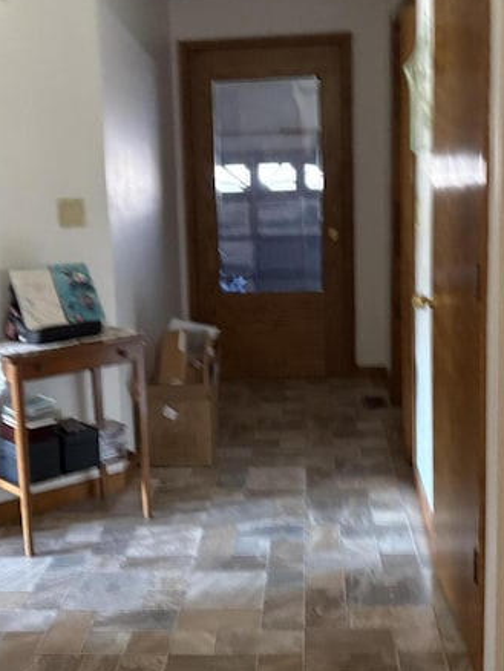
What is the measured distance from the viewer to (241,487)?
423 centimetres

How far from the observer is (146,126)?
16.3 feet

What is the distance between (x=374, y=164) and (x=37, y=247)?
2.63 meters

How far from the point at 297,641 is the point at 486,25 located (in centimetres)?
178

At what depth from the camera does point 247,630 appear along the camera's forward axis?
9.66 feet

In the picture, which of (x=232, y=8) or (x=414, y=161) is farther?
(x=232, y=8)

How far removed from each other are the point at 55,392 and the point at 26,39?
1.41 m

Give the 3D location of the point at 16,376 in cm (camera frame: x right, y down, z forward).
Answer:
(-83, 14, 341)

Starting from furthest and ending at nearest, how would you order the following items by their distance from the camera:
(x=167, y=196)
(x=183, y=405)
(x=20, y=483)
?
1. (x=167, y=196)
2. (x=183, y=405)
3. (x=20, y=483)

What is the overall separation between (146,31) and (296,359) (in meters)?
2.24

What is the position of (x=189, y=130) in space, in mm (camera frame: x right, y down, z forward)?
(-383, -1246, 5913)

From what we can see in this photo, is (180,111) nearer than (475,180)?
No

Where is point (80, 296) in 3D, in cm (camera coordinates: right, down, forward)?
(-68, -15, 384)

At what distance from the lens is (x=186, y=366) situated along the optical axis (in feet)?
15.8

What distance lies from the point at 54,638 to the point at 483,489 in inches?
54.4

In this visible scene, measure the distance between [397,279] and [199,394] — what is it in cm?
152

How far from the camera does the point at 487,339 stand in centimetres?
233

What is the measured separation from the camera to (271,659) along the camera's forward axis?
9.08 feet

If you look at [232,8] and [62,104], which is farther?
[232,8]

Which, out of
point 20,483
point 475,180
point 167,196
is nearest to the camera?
point 475,180

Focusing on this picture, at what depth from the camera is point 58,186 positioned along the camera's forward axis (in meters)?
3.93

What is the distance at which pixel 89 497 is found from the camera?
4.14 metres

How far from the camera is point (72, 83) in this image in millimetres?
3912
